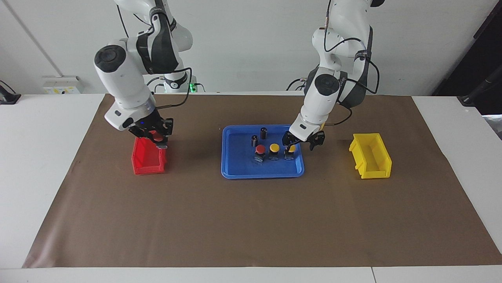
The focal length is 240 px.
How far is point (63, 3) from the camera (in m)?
1.431
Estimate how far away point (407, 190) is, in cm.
95.0
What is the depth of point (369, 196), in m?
0.926
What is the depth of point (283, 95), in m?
1.247
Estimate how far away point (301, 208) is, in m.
0.899
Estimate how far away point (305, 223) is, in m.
0.866
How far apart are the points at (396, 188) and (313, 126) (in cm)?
48.7
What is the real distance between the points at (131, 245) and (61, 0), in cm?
151.4
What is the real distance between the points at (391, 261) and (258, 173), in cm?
53.8
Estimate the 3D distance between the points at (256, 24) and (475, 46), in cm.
162.8
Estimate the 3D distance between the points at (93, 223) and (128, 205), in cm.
12.2
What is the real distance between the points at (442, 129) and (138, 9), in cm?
134.8
